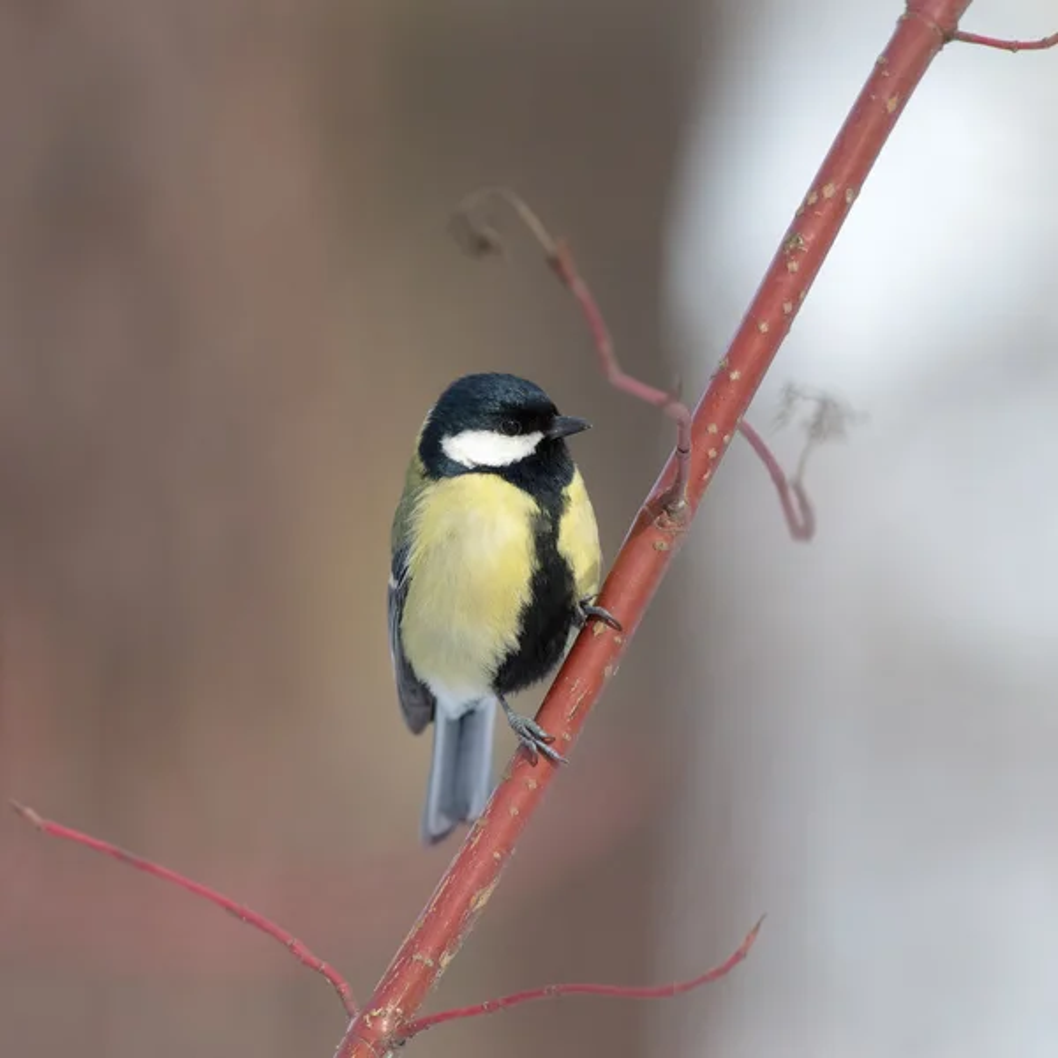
> How wide does the hand have to open to take the great tit @ (485, 579)? (in centimetres)
6 cm
> Please tell me how long the great tit @ (485, 579) is. (in centimetres)
13 cm
